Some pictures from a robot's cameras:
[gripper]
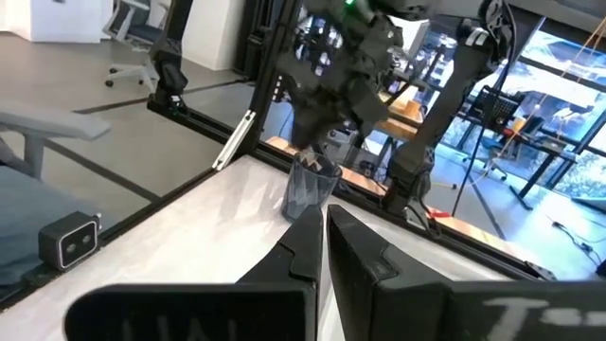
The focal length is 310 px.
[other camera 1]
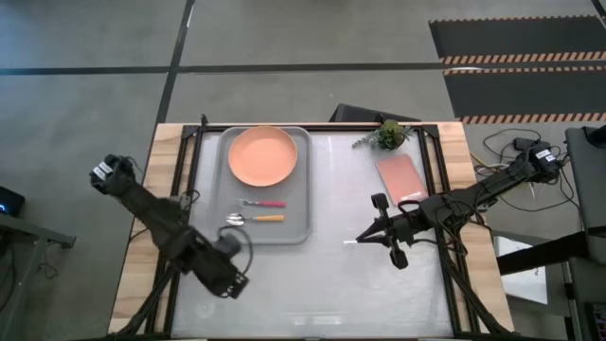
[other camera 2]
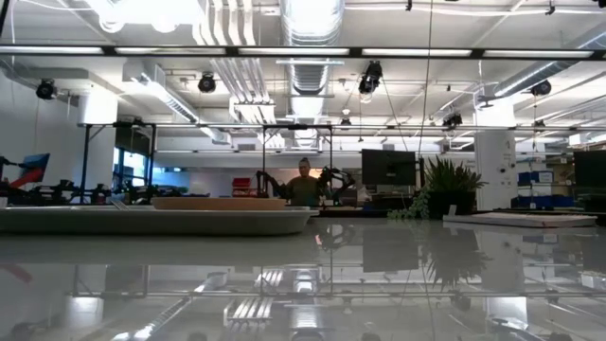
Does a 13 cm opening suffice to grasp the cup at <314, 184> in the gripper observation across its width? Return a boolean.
true
